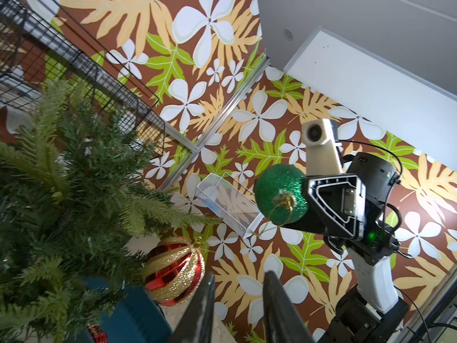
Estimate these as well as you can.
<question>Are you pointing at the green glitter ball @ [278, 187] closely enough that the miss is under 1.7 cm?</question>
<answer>no</answer>
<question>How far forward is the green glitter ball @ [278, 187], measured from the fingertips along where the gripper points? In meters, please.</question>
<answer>0.09</answer>
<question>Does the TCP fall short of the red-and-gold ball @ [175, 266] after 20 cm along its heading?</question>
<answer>no</answer>
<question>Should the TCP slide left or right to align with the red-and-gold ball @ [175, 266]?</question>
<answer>left</answer>
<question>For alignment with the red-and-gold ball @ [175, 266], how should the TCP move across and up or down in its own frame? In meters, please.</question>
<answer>left: 0.07; down: 0.10</answer>
